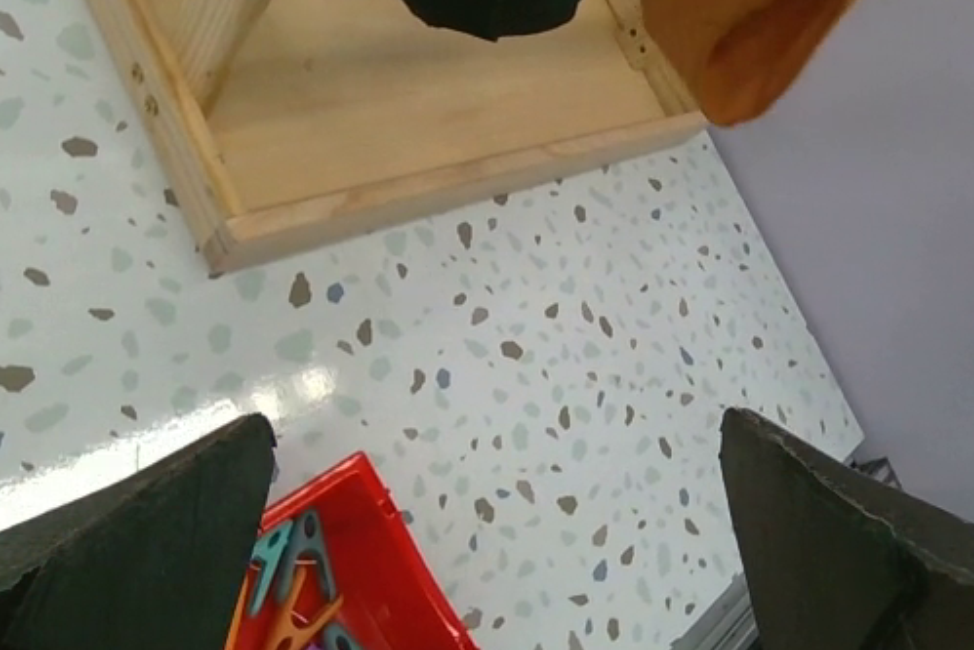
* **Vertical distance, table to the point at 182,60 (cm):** 6.1
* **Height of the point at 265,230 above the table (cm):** 5.3
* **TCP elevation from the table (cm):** 35.2
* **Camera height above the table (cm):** 47.2
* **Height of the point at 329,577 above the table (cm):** 2.0
